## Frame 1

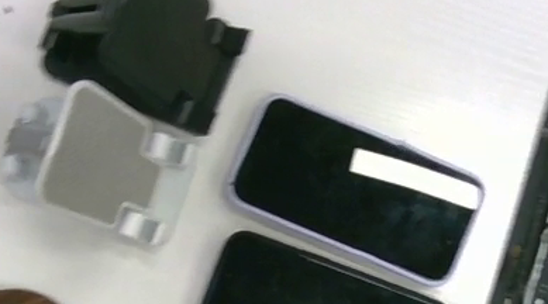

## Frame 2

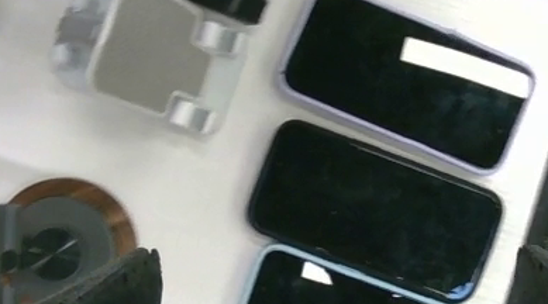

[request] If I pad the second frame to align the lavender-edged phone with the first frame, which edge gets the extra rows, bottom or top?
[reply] top
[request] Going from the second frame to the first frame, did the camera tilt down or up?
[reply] up
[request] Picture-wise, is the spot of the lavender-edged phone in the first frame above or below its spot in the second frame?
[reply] below
